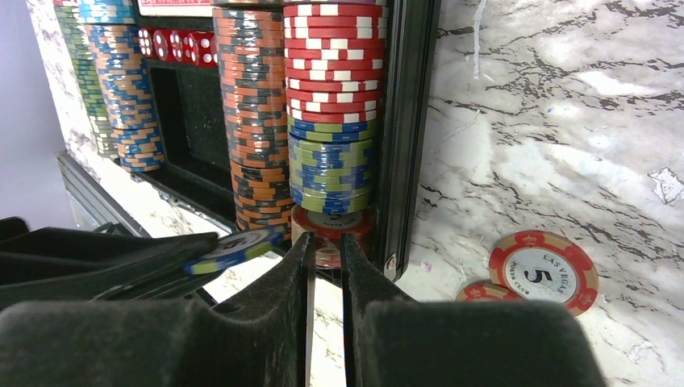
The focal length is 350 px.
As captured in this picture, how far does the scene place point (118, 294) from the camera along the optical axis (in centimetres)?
11.5

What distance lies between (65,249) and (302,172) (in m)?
0.10

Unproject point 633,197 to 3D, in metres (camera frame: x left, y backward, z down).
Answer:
(-0.097, -0.116, 0.001)

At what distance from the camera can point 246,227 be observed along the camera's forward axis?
18.2cm

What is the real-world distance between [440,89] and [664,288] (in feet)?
0.35

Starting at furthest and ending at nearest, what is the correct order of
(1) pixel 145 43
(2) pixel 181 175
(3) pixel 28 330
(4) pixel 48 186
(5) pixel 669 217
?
(4) pixel 48 186, (2) pixel 181 175, (1) pixel 145 43, (5) pixel 669 217, (3) pixel 28 330

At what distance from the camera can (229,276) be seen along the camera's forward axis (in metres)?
0.32

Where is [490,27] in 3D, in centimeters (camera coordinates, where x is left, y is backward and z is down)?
(-5.3, -12.5, -6.0)

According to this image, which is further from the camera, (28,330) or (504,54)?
(504,54)

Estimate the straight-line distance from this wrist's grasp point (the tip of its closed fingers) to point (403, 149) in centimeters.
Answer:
4.9

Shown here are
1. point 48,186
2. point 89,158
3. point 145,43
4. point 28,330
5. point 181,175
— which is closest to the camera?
point 28,330

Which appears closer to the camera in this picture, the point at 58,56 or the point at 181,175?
the point at 181,175

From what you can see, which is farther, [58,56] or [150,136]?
[58,56]

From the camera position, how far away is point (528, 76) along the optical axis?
0.403ft

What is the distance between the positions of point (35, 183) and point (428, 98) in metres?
0.67

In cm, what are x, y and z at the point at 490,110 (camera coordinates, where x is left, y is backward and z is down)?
(-5.6, -13.5, -3.3)

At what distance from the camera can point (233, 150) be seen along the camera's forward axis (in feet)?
0.54

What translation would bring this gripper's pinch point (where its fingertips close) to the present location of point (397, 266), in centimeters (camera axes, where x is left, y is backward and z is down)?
(-3.0, -1.3, 1.4)

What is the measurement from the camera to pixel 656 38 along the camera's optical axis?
10.0cm

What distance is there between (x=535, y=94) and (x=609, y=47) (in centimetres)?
2.4

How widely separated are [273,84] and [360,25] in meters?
0.05

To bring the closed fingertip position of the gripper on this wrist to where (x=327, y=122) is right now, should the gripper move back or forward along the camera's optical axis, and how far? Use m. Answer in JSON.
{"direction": "back", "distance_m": 0.022}

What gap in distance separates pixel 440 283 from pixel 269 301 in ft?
0.40

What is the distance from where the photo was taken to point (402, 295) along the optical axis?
0.270ft

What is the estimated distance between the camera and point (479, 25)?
0.416ft

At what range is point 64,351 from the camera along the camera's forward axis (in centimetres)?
3.1

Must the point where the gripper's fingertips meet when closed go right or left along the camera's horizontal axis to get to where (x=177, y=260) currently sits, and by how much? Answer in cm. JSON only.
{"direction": "left", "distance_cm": 5.5}
